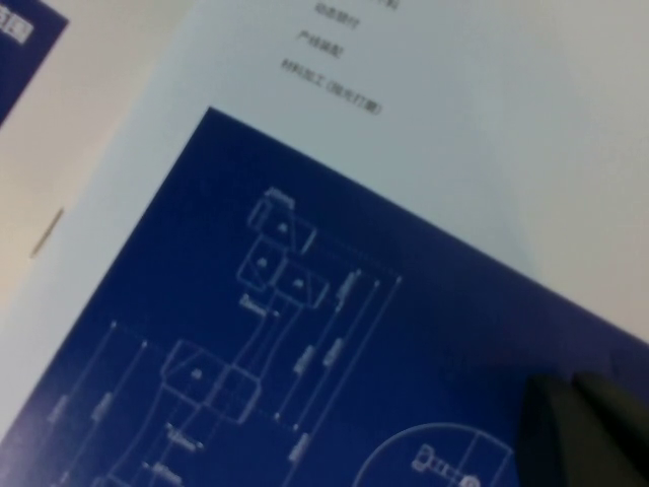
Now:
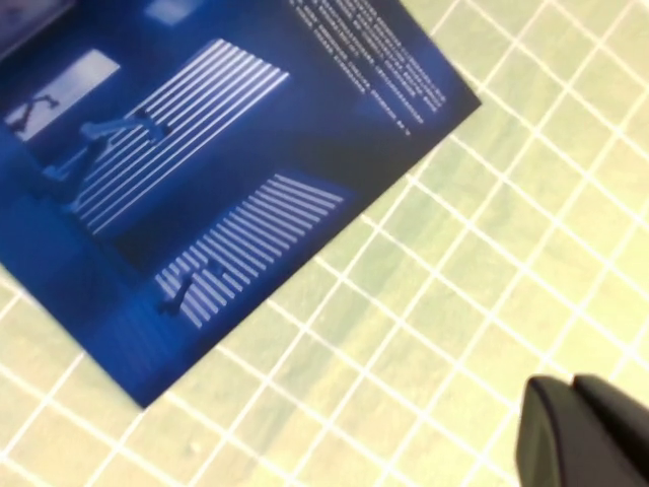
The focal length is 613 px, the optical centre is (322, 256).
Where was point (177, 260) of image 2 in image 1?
out of view
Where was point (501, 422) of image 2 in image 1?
out of view
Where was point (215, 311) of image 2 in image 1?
out of view
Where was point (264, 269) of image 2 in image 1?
out of view
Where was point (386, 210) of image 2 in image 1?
out of view
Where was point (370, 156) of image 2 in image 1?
out of view
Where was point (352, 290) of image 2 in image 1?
out of view
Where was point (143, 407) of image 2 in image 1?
out of view
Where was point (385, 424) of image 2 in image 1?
out of view
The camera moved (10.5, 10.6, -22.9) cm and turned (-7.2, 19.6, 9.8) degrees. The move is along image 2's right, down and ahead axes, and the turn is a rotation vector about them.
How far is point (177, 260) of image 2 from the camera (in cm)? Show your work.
Same point in image 1: out of view, so can't triangulate
Estimated depth ~ 37.4 cm
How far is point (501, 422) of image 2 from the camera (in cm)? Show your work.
Same point in image 1: out of view, so can't triangulate
Estimated depth ~ 41.4 cm
